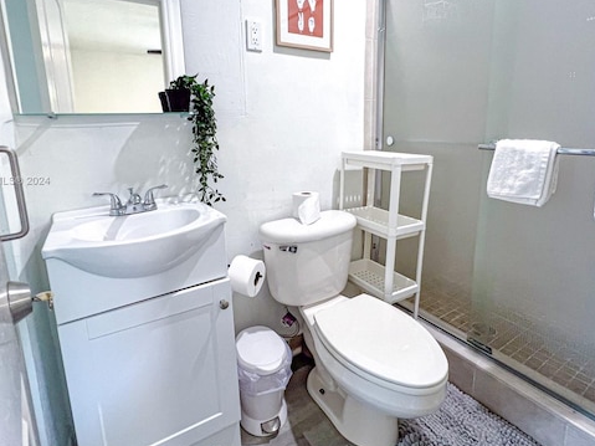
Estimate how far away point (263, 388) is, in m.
1.181
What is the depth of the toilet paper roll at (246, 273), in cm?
116.7
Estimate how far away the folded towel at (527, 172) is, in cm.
113.1
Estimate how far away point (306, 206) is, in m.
1.318
